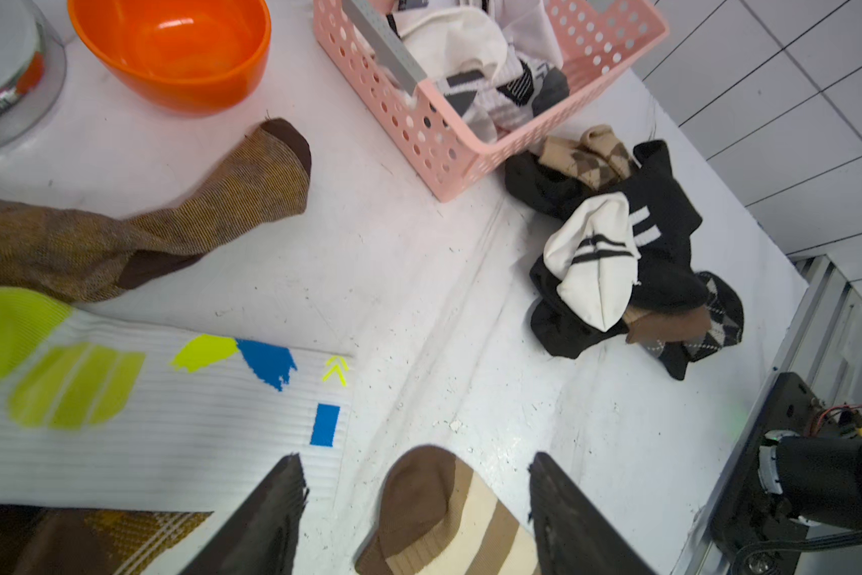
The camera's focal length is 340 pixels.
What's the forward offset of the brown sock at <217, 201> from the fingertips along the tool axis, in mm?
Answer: Approximately 148 mm
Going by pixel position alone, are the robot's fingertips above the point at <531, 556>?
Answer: Yes
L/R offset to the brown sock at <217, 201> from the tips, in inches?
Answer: Left by 4.6 in
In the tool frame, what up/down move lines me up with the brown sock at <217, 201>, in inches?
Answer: Up by 1.2 in
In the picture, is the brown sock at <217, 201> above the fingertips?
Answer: Yes
